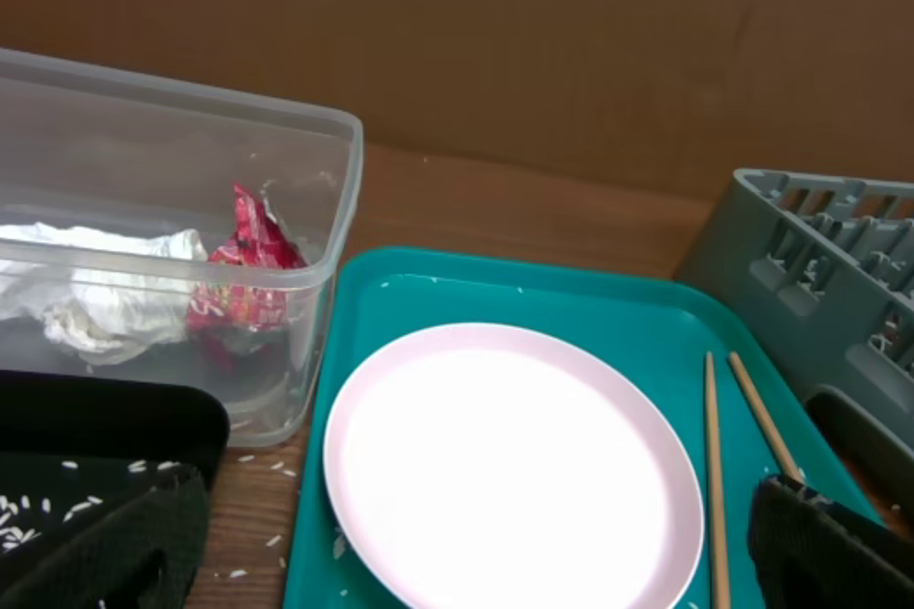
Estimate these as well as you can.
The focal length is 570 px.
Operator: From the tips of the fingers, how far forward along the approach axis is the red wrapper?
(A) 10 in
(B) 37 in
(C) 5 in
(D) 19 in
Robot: (C) 5 in
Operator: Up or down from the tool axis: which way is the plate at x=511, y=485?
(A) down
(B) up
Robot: (A) down
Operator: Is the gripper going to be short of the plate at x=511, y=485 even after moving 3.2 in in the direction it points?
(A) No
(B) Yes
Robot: (B) Yes
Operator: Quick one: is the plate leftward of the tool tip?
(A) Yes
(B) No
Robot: (B) No
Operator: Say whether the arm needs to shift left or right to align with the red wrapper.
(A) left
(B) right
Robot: (A) left
